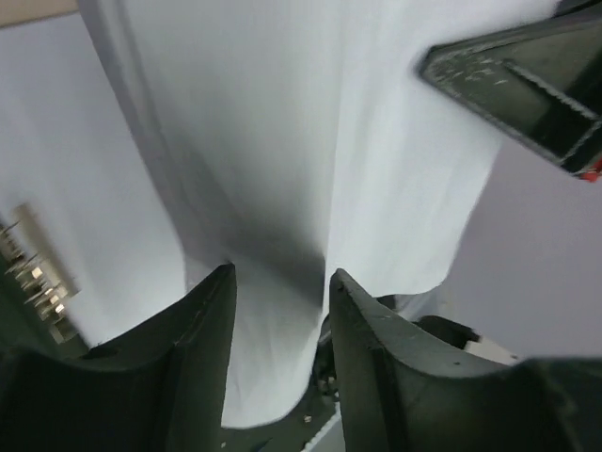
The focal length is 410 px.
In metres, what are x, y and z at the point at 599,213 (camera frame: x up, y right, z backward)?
(0.019, 0.437, -0.614)

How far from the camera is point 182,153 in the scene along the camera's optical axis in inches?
5.81

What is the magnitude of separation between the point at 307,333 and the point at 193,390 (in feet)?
0.346

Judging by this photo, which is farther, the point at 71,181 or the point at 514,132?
the point at 71,181

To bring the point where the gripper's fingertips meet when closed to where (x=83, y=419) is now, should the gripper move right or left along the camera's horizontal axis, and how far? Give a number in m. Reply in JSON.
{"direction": "left", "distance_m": 0.016}

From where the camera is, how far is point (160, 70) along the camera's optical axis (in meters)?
0.134

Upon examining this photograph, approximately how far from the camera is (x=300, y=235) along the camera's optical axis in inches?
6.45

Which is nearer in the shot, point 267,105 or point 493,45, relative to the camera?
point 267,105

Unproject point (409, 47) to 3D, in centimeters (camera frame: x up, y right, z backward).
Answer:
(7.9, 4.8, -18.2)

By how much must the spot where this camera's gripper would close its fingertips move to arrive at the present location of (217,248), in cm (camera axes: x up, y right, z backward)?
(1.0, -2.6, -1.6)

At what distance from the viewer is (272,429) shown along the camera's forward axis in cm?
44.9

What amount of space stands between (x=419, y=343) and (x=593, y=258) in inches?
27.62

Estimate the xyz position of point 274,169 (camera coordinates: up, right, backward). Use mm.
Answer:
(21, -10, -152)

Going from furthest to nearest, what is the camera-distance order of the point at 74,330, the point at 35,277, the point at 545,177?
the point at 545,177 → the point at 74,330 → the point at 35,277

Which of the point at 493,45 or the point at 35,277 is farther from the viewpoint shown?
the point at 35,277

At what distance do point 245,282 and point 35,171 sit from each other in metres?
0.194

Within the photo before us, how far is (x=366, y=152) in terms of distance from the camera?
0.657 ft

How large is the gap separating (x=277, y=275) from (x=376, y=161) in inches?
3.17

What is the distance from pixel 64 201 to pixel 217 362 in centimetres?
23.2

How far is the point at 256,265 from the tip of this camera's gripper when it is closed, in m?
0.021

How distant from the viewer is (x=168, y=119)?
5.58 inches

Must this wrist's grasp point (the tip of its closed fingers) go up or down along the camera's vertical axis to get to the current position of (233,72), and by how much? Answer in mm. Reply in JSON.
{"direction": "up", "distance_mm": 72}

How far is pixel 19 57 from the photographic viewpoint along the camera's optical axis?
254 millimetres

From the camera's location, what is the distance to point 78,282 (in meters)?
0.289

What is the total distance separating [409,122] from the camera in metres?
0.203

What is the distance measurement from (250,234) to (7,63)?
0.719ft

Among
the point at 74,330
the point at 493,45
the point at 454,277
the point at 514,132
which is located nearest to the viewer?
the point at 493,45
